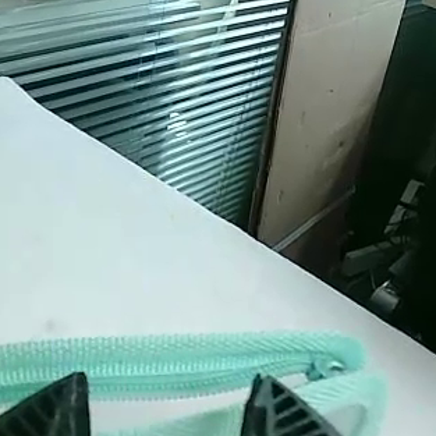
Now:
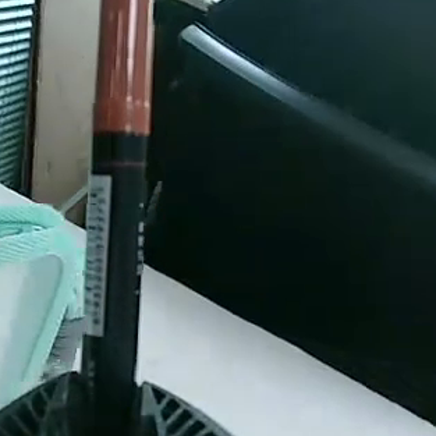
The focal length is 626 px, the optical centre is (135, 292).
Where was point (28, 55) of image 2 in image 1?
[270, 79]
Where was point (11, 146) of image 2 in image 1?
[243, 171]
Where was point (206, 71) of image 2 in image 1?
out of view
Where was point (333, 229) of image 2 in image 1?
out of view
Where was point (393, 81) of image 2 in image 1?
out of view
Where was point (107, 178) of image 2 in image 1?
moved
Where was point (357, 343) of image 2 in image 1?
out of view
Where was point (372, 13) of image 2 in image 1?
out of view
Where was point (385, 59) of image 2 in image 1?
out of view
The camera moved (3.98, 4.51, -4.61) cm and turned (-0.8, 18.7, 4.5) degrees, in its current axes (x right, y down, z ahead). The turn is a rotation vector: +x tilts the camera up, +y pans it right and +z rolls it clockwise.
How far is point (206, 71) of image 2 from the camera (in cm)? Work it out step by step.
Match in image 1: out of view, so can't triangulate
Estimated depth ≈ 51.0 cm
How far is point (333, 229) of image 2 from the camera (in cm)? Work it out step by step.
Match in image 1: out of view, so can't triangulate
Estimated depth ≈ 54.6 cm
